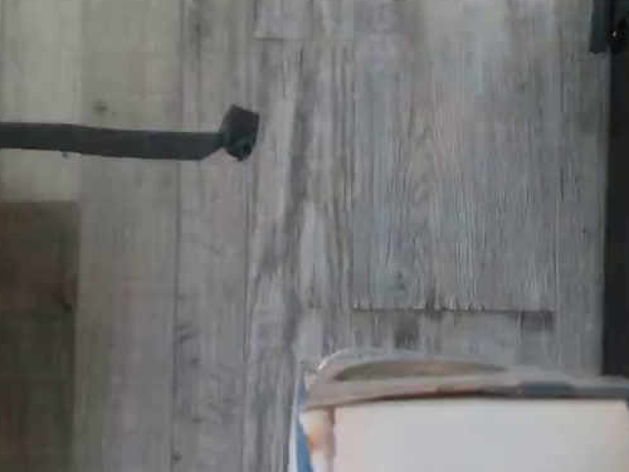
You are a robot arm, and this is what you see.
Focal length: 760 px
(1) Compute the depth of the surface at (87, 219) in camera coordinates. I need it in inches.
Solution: I'd estimate 20 in.
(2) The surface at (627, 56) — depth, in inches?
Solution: The depth is 18 in.
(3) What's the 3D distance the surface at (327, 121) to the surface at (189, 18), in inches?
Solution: Approximately 5 in.
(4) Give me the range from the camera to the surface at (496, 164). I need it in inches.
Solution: Somewhere near 20 in.
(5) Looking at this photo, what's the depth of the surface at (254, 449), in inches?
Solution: Maybe 19 in.
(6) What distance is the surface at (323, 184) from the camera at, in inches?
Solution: Close to 20 in.
